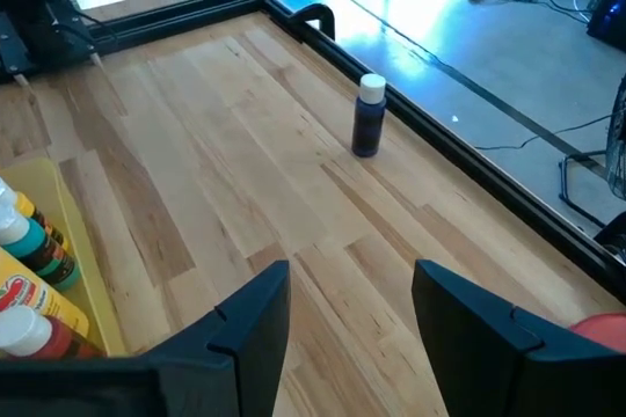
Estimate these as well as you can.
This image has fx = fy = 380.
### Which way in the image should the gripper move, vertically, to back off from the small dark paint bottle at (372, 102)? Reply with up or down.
down

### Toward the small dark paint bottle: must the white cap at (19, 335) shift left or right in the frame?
right

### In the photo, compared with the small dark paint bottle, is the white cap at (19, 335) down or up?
down

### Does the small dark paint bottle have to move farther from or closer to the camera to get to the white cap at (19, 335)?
closer

